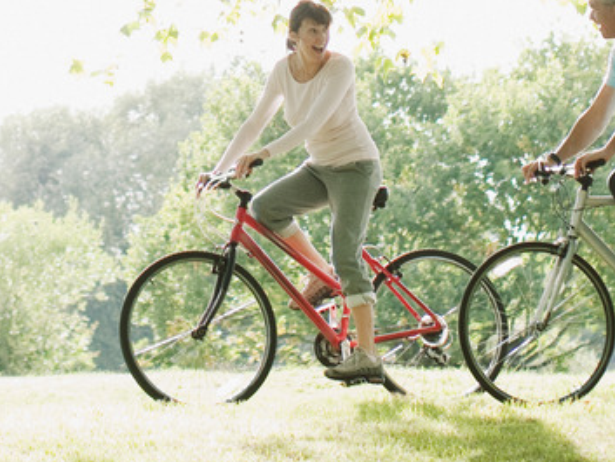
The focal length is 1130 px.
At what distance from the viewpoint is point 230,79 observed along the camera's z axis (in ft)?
96.9

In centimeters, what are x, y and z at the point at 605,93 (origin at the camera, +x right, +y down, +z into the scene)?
(173, -80, 648)

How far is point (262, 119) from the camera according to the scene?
6.97m

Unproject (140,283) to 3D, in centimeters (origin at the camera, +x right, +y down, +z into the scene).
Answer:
(-101, 31, 691)

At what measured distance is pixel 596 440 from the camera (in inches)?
232

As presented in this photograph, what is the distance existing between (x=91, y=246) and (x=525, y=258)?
113 ft

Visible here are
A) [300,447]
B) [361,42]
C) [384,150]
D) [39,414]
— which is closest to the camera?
[300,447]

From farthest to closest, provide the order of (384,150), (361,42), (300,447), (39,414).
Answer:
(384,150), (361,42), (39,414), (300,447)

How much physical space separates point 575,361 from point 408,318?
1.27 metres

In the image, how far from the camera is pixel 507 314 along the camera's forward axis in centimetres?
688

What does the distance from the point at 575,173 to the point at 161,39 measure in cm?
599

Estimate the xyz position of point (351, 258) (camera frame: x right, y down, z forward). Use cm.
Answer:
(26, 16, 671)

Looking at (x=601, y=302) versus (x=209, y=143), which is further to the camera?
(x=209, y=143)

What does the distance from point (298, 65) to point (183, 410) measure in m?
2.19

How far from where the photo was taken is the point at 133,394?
8463 millimetres

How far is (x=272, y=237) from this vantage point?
6.89 meters

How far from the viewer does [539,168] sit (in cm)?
646

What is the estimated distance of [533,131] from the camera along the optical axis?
25111 millimetres

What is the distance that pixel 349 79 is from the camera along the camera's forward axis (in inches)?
259

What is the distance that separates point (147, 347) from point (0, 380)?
5.31 metres

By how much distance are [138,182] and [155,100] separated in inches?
154

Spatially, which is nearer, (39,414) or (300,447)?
(300,447)

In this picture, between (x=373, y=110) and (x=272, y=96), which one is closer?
(x=272, y=96)
